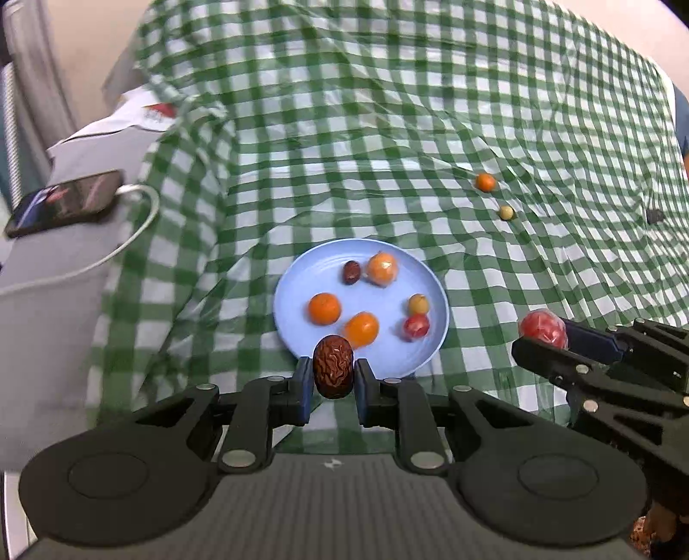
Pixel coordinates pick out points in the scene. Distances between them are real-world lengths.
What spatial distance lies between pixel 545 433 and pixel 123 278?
326 mm

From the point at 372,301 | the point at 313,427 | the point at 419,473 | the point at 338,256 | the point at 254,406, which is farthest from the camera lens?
the point at 338,256

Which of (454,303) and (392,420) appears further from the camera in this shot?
(454,303)

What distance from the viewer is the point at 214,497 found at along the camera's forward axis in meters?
0.046

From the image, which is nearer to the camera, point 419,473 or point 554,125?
point 419,473

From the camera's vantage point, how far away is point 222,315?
36.5 centimetres

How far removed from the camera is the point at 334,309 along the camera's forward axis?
1.153 ft

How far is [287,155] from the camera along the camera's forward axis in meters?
0.576

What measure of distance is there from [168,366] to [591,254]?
0.682 metres

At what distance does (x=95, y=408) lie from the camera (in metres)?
0.166

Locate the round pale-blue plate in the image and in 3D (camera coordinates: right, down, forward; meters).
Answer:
(302, 276), at (-0.040, -0.013, 0.392)

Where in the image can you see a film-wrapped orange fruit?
(381, 268)

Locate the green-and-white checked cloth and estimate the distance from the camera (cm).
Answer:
(345, 129), 58.0 cm

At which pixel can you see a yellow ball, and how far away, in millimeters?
(506,212), 483 millimeters

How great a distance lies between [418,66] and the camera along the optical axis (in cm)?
54.3

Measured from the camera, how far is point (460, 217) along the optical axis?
0.488 metres

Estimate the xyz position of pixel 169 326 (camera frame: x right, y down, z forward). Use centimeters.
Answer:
(-14.9, 3.5, 26.0)

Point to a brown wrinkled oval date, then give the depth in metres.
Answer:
(333,366), 0.137 metres

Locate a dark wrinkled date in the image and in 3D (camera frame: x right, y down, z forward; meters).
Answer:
(352, 272), at (0.022, -0.018, 0.394)

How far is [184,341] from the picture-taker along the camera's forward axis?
0.333 metres

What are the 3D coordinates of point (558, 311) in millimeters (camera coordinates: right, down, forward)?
(316, 35, 371)

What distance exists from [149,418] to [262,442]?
0.115 feet

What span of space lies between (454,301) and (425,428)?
1.131 feet
